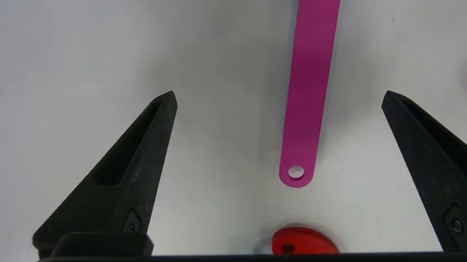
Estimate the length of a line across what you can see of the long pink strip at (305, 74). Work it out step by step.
Real size ≈ 1.9 cm
Endpoints: (290, 72), (328, 77)
Size in the image = √((328 − 290)² + (77 − 72)²) = 38 px
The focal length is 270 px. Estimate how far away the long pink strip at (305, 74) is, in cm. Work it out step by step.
Depth = focal length × real size / size in the image = 270 × 1.9 / 38 = 13.5 cm
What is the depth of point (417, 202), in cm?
16.9
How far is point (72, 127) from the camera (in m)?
0.164
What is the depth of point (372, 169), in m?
0.164
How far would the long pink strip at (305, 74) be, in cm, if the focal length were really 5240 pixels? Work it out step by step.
Depth = focal length × real size / size in the image = 5240 × 1.9 / 38 = 262.0 cm
